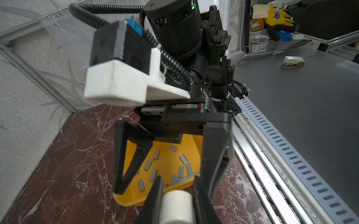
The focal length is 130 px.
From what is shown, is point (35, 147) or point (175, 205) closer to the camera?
point (175, 205)

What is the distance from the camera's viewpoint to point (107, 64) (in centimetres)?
6.9

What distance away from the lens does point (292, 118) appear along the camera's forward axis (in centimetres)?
35.7

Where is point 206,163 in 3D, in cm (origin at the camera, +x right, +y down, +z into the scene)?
(2.2, 4.1, 10.5)

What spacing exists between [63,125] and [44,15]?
0.452m

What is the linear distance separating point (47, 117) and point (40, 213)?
0.438m

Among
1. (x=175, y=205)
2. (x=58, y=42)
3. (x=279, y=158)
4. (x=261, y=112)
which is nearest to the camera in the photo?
(x=175, y=205)

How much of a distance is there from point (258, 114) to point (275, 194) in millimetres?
208

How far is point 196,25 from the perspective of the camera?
5.70 inches

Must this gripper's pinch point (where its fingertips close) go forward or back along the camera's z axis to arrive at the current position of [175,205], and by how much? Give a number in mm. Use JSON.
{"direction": "back", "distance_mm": 28}

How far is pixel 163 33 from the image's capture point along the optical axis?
0.141 meters

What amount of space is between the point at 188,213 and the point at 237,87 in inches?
20.29

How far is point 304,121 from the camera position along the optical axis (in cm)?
34.3

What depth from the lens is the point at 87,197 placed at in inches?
13.96

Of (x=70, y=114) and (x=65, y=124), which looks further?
(x=70, y=114)

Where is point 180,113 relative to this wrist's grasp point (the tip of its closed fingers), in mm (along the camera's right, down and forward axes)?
(2, -49, 34)

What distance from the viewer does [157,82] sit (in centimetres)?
9.3

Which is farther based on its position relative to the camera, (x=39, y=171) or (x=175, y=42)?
(x=39, y=171)

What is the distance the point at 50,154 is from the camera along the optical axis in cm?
51.5

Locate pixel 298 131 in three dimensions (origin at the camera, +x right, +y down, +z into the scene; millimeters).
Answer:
(314, 49, 329)

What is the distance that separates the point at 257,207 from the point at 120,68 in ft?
1.092

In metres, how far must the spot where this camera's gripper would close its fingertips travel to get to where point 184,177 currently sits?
0.248

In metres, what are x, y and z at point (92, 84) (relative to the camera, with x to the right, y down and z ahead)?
(-0.051, -0.014, 0.073)

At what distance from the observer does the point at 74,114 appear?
68.6 centimetres

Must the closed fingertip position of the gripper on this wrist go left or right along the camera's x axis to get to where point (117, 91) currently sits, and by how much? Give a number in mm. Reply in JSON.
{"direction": "left", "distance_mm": 33}

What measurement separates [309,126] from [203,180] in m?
0.394

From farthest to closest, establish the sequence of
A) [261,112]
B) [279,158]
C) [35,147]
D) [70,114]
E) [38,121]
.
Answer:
[70,114]
[38,121]
[35,147]
[261,112]
[279,158]
